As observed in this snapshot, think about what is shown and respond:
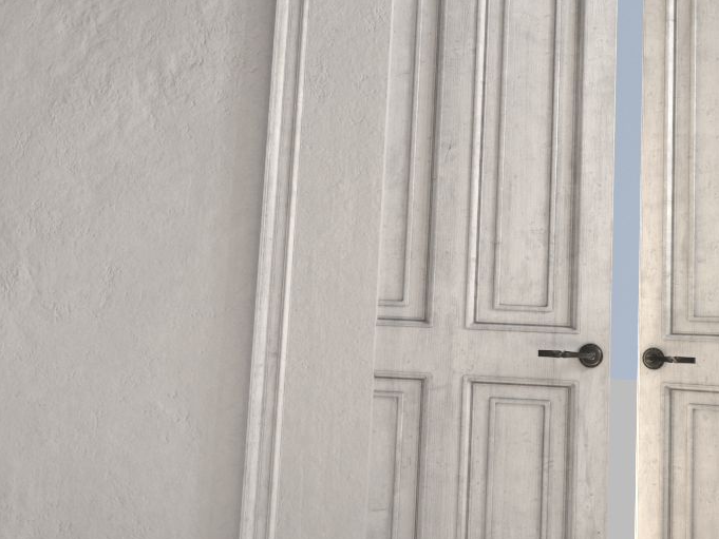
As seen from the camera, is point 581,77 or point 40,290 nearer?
point 581,77

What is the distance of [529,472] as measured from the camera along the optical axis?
3.09 meters

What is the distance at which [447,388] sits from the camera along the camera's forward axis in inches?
124

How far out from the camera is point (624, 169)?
41987 millimetres

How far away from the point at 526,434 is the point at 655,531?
66cm

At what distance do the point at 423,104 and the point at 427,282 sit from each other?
2.06 feet

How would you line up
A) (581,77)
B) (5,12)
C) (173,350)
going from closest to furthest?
(581,77) < (173,350) < (5,12)

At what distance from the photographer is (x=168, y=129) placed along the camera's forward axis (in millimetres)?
3435

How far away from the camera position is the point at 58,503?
3392 millimetres

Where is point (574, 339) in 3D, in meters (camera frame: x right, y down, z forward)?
(0.71, 0.23, 3.07)

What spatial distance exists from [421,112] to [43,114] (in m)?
1.42

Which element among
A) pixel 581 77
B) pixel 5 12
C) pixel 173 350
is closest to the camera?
pixel 581 77

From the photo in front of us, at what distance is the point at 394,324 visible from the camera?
3.20 metres

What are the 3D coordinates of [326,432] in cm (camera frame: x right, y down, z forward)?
(-11, 55, 321)

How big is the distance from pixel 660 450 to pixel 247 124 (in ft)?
6.18

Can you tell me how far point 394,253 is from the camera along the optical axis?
3.25 metres

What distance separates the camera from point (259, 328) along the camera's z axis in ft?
10.7

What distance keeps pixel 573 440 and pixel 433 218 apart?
2.86 ft

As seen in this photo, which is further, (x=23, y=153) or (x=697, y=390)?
(x=23, y=153)

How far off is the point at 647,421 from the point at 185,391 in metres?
1.65

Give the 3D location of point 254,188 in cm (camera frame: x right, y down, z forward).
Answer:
(-37, -29, 334)

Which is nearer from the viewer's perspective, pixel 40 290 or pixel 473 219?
pixel 473 219

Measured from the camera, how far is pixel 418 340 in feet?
10.4
